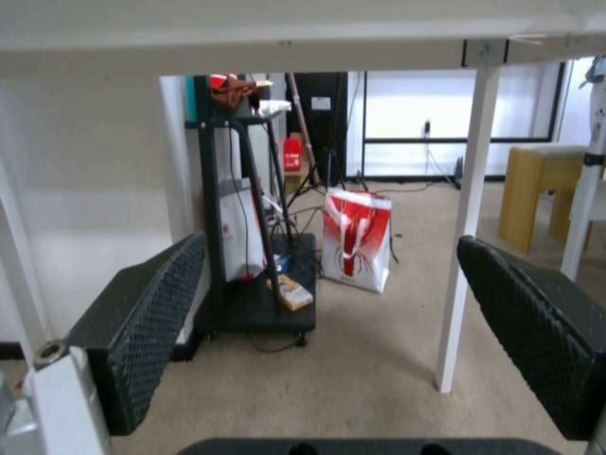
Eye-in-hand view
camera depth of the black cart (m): 1.08
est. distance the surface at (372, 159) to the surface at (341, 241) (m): 1.77
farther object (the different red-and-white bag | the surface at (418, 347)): different red-and-white bag
